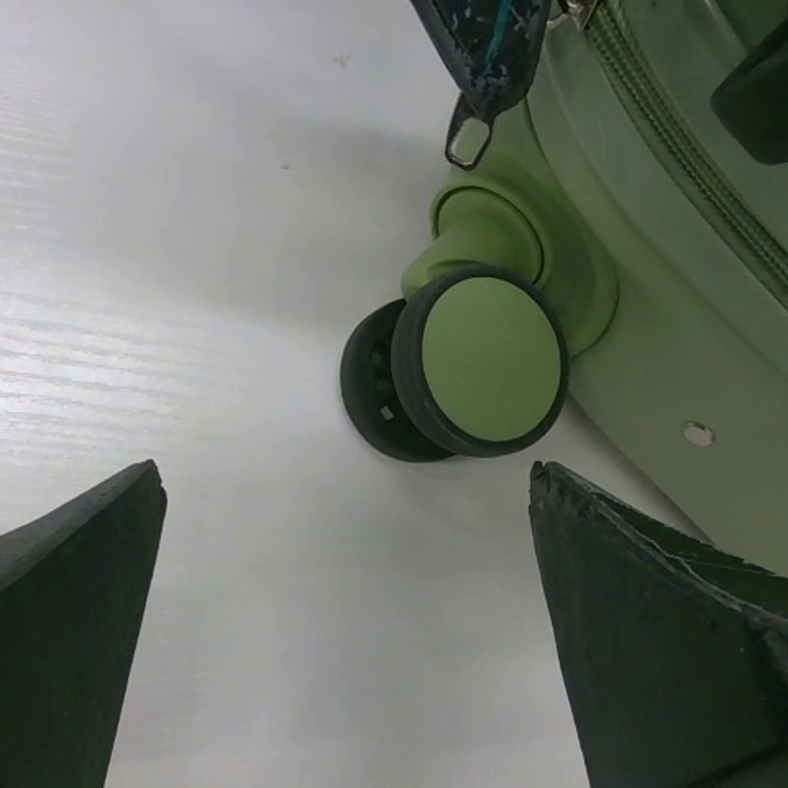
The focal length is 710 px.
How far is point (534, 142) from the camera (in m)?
0.198
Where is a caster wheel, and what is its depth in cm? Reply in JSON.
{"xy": [473, 401], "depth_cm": 19.2}
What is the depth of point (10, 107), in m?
0.227
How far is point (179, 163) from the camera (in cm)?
24.1
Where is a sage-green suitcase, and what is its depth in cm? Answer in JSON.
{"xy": [782, 316], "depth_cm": 16.0}
